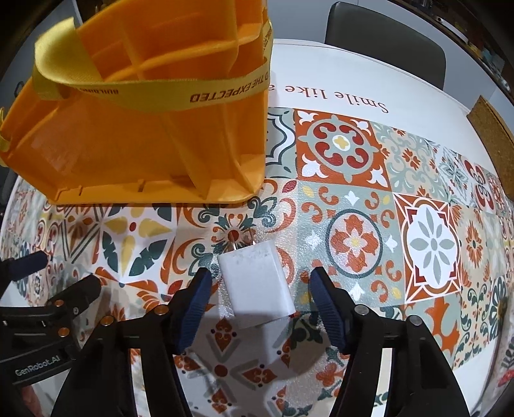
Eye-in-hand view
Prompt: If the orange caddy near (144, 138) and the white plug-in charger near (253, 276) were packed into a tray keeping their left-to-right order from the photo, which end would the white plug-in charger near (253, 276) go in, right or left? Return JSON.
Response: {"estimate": "right"}

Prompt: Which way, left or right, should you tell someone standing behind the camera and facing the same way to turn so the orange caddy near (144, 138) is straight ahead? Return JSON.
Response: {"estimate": "left"}

